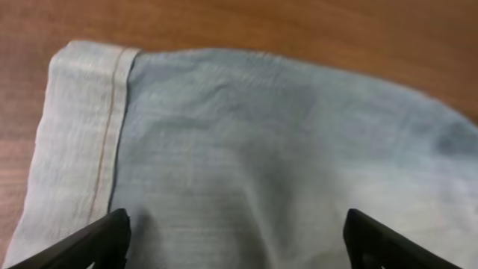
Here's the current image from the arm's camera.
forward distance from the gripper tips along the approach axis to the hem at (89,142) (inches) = 1.6
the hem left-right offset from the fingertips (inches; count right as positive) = -3.0
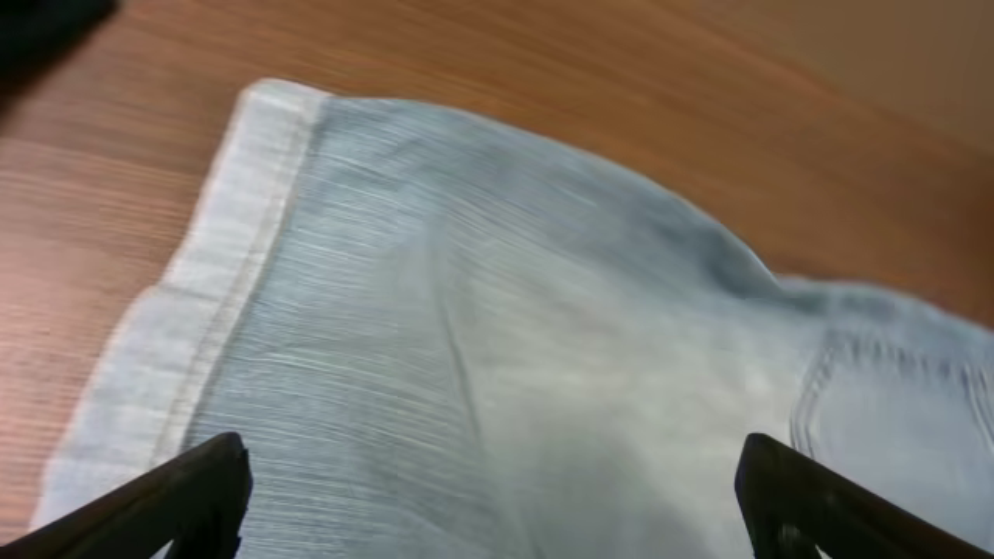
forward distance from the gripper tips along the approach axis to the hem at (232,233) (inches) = 5.1
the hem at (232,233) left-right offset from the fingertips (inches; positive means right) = -4.5
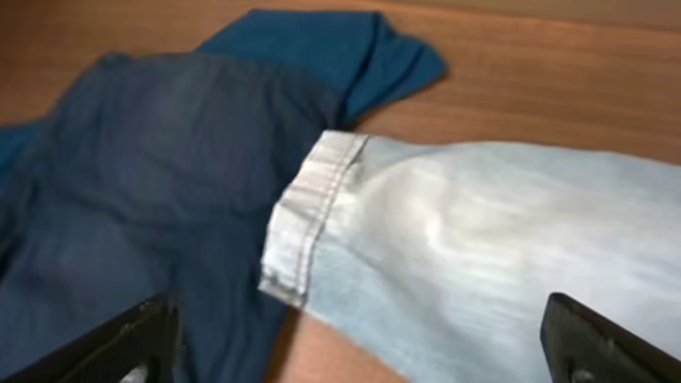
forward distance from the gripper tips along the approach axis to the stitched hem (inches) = 6.4
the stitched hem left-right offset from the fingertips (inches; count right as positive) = -1.5
